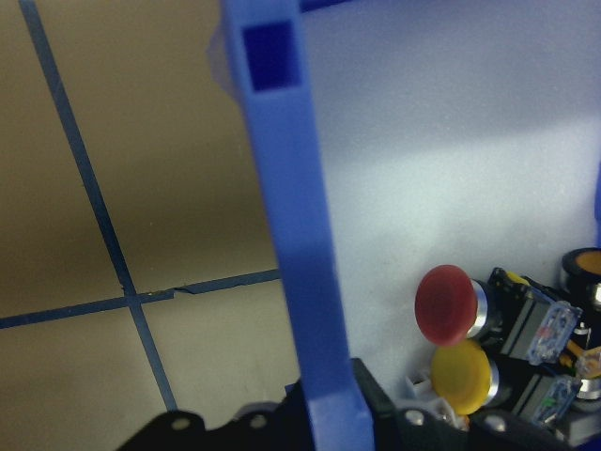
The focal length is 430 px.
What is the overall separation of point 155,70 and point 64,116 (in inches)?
2.90

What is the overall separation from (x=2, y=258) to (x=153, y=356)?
146 millimetres

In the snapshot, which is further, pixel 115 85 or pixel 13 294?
pixel 13 294

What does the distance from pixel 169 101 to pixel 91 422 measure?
30.9 cm

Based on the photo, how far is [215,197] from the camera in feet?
1.118

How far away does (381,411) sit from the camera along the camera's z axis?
0.376 ft

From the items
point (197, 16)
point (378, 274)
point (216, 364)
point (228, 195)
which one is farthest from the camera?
point (216, 364)

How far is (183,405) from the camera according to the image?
0.410 metres

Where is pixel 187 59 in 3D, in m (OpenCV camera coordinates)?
(-0.082, -0.115, 0.303)

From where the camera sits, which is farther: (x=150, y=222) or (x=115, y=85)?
(x=150, y=222)

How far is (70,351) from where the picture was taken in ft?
1.244

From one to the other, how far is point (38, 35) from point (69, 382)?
0.290 m

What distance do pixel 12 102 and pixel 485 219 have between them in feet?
1.044

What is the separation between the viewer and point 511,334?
0.205 m

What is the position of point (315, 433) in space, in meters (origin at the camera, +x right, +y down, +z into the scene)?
(0.003, 0.051, 0.106)

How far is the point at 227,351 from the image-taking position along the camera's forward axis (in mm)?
393

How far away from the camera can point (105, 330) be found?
0.374m

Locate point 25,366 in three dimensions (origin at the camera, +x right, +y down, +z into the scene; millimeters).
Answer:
(-246, 125, 381)

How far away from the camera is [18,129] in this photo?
1.015 feet

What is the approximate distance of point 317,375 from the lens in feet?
0.329

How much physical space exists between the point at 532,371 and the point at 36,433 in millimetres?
433

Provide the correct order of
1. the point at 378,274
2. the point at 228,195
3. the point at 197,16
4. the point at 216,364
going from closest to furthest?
the point at 378,274, the point at 197,16, the point at 228,195, the point at 216,364

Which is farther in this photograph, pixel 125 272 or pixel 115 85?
pixel 125 272
